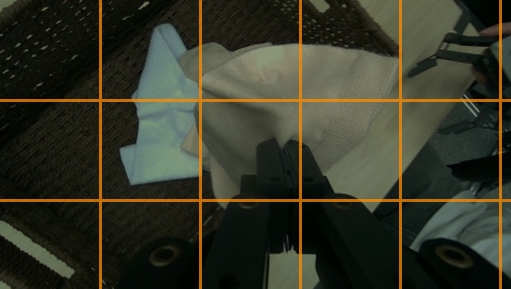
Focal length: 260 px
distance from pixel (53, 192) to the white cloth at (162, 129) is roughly 139 millimetres
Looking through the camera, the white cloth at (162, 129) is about 318 millimetres away.
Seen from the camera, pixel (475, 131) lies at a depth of 1279 millimetres.
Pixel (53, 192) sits 294 millimetres from the camera.
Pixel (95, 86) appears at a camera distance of 309 millimetres.
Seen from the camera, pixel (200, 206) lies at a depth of 331 millimetres.
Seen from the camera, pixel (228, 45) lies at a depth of 350 millimetres.
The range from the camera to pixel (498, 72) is 327 millimetres.
